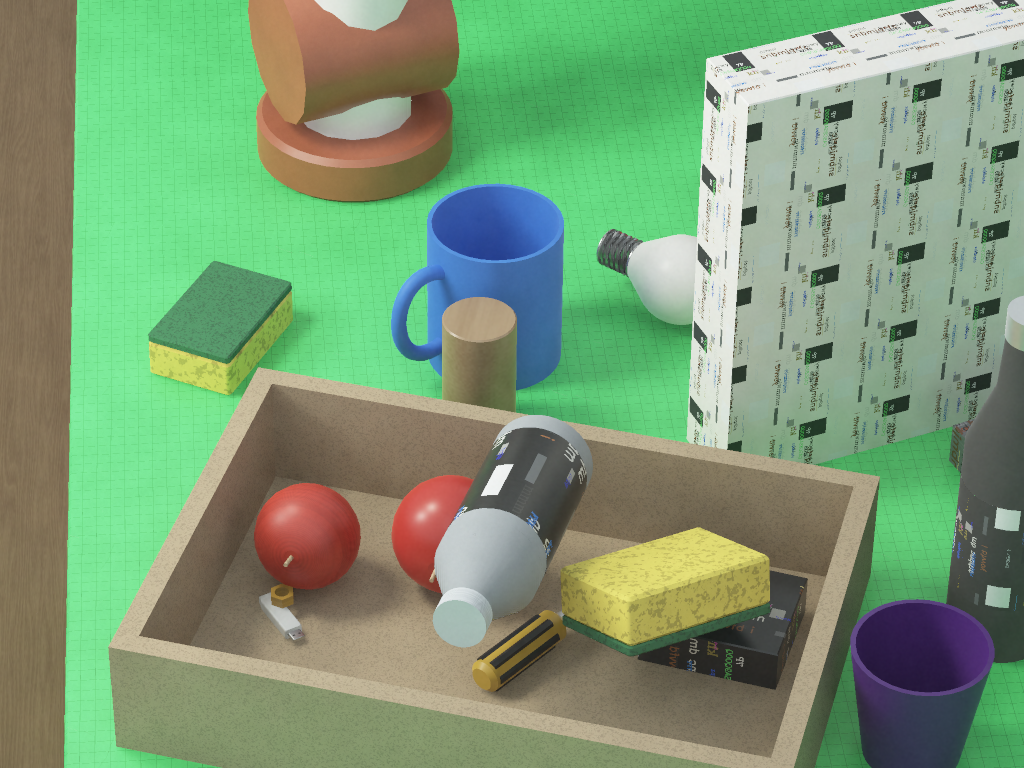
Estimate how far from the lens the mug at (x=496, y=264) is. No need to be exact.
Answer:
roughly 7 feet
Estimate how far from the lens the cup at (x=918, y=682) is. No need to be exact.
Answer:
roughly 7 feet
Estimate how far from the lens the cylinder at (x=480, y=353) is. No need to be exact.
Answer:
roughly 7 feet
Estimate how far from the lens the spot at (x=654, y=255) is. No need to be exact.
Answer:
roughly 7 feet
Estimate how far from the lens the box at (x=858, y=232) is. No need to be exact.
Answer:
roughly 7 feet
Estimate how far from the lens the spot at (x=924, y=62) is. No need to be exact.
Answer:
roughly 7 feet
